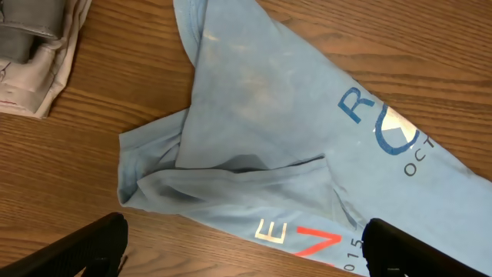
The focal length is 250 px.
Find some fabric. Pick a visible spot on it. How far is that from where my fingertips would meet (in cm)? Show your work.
Where the fingertips would meet: pixel (244, 227), depth ≈ 9.5 cm
Fabric: pixel (287, 152), depth ≈ 26.9 cm
Forward = object depth - fingertip depth = 26.9 - 9.5 = 17.4 cm
Right of the fingertips ≈ 4.5 cm
Down from the fingertips ≈ -1.9 cm
Straight-line distance = √(forward² + right² + down²) = √(17.4² + 4.5² + (-1.9)²) = 18.1 cm
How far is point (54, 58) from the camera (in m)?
0.216
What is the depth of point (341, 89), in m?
0.259
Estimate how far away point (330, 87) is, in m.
0.258
